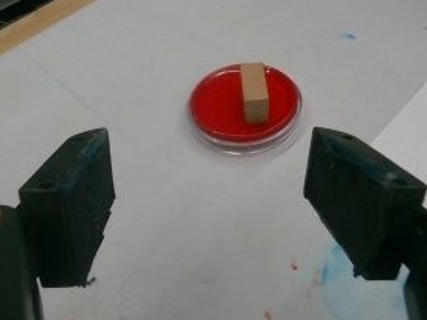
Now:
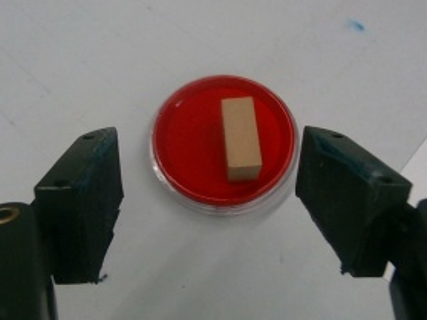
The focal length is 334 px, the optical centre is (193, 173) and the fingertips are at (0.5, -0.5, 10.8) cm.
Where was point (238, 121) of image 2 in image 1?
[251, 74]
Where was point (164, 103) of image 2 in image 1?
[199, 82]
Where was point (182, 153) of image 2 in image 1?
[211, 110]
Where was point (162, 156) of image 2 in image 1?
[197, 113]
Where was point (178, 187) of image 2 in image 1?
[206, 130]
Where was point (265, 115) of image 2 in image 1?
[275, 85]
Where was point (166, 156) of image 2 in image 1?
[199, 113]
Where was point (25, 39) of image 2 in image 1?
[102, 58]
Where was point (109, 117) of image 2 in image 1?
[158, 99]
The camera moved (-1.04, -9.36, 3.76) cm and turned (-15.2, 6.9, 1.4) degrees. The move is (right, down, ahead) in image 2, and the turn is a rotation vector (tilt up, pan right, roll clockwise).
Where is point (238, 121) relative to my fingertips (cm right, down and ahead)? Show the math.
Same point in image 1: (251, 74)
Lens distortion: small
Without the rotation = (251, 74) rotated by (15.2, -6.9, -1.4) degrees = (211, -32)
Parallax in y = -32 - 121 = -153 px
Pixels from centre = -32 - 173 = -205 px
Depth = (focal length * move down - pixels from centre * move ahead) / parallax = (334 * (-9.36) - (-205) * 3.76) / (-153) = (-3126.24 - (-770.8)) / (-153) = -2355.44 / (-153) = 15.4 cm
Right of the camera = (x - centre x) * depth / focal length = (238 - 193) * 15.4 / 334 = 2.1 cm
Down from the camera = (y - centre y) * depth / focal length = (121 - 173) * 15.4 / 334 = -2.4 cm
From the fingertips = (right, down, depth) - fingertips = (2.1, -2.4, 15.4) - (0.5, -0.5, 10.8) = (1.6, -1.9, 4.6) cm
Between the fingers? no
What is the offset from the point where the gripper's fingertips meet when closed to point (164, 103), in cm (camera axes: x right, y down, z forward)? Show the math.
Same point in image 1: (199, 82)
Lens distortion: small
Without the rotation = (199, 82) rotated by (15.2, -6.9, -1.4) degrees = (153, -24)
Parallax in y = -24 - 103 = -127 px
Pixels from centre = -24 - 173 = -197 px
Depth = (focal length * move down - pixels from centre * move ahead) / parallax = (334 * (-9.36) - (-197) * 3.76) / (-127) = (-3126.24 - (-740.72)) / (-127) = -2385.52 / (-127) = 18.8 cm
Right of the camera = (x - centre x) * depth / focal length = (164 - 193) * 18.8 / 334 = -1.6 cm
Down from the camera = (y - centre y) * depth / focal length = (103 - 173) * 18.8 / 334 = -3.9 cm
From the fingertips = (right, down, depth) - fingertips = (-1.6, -3.9, 18.8) - (0.5, -0.5, 10.8) = (-2.1, -3.4, 8.0) cm
Between the fingers? no
